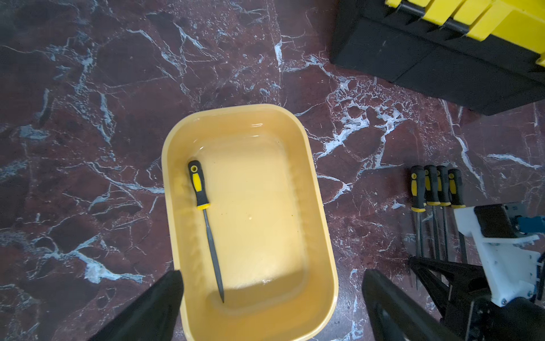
Input: fingertips to the thin grey shaft seen at (209,231) under 83 mm?
Output: No.
